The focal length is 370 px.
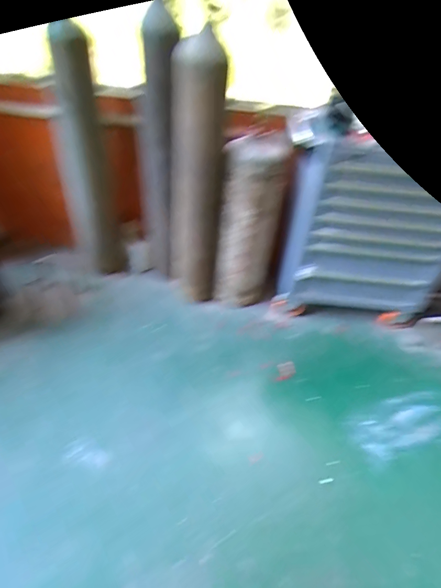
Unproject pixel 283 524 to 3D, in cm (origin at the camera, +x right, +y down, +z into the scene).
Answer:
(21.9, 79.8, 127.8)

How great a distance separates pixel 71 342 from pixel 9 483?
678 millimetres

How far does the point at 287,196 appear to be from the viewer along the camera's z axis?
175.1 cm

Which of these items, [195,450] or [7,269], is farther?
[7,269]

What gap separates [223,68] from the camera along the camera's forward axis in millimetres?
1459

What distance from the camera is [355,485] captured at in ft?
4.666

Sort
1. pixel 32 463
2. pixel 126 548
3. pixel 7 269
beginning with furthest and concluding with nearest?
pixel 7 269 → pixel 32 463 → pixel 126 548

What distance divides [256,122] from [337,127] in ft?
1.080

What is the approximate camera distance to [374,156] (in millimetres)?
1406

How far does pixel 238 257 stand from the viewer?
6.215ft

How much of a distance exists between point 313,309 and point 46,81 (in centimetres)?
156.8

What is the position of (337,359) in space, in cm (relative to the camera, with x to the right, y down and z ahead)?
(58.6, 32.9, 184.4)

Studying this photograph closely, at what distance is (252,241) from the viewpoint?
72.23 inches

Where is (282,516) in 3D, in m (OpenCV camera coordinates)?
(0.216, 0.784, 1.296)

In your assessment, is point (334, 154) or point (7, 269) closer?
point (334, 154)

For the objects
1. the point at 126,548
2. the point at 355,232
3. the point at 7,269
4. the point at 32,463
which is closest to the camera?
the point at 126,548

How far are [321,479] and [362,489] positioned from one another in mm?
159

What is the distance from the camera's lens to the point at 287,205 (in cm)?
175.7

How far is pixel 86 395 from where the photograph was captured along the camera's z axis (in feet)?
5.560

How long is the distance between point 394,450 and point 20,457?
1.498m

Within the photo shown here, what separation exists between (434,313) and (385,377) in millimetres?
520

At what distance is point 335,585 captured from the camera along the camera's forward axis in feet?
3.843

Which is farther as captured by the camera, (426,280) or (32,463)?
(426,280)
